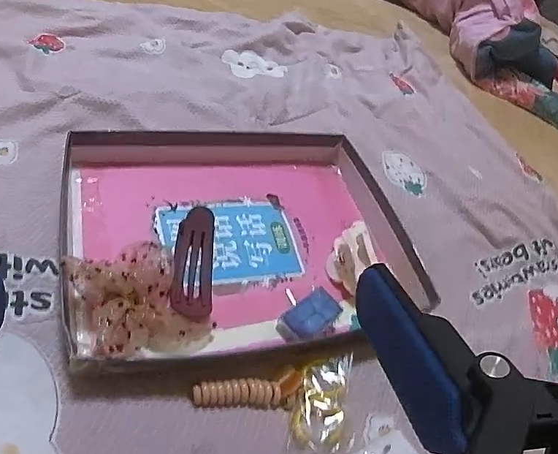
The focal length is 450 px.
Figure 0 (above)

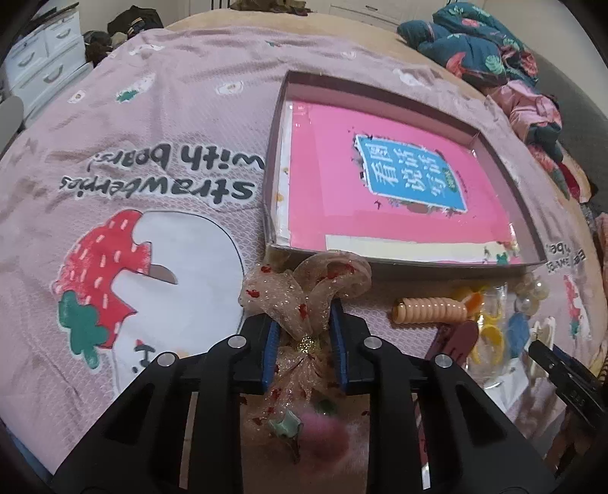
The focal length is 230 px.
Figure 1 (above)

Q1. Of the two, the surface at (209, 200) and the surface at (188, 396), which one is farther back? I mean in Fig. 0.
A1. the surface at (209, 200)

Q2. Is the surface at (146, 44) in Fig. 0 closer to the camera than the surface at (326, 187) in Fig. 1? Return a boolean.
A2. false

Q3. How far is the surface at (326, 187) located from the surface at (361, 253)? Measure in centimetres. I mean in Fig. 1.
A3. 6.0 centimetres

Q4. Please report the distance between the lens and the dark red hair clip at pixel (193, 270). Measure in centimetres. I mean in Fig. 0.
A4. 36.0 centimetres

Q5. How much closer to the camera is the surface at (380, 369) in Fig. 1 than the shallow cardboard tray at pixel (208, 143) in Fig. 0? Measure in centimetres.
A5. 38.2 centimetres

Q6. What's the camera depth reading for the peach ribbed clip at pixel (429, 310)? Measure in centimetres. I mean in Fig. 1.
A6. 13.4 centimetres

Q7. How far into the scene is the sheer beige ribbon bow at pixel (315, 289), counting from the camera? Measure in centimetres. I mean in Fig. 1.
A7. 10.9 centimetres

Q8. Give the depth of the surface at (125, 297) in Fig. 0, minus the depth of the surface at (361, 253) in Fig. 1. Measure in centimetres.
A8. 14.7 centimetres

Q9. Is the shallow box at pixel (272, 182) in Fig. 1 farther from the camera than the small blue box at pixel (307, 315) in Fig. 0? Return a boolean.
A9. false

